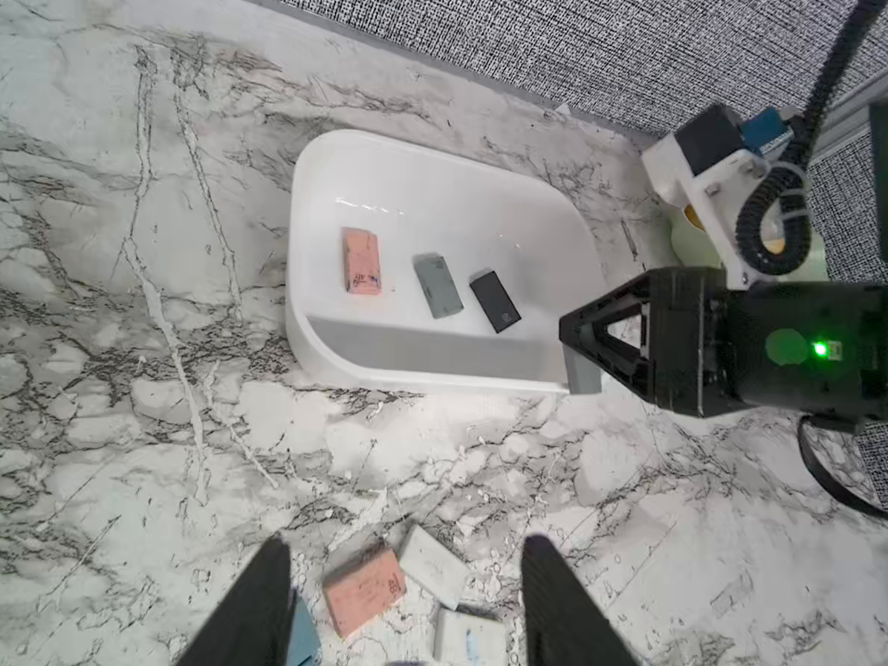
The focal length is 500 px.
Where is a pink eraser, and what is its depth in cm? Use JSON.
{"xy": [360, 595], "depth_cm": 27.4}
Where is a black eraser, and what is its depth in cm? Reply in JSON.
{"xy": [484, 285], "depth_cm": 40.0}
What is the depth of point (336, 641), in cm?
26.8
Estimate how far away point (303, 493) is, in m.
0.290
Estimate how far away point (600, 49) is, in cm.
54.3
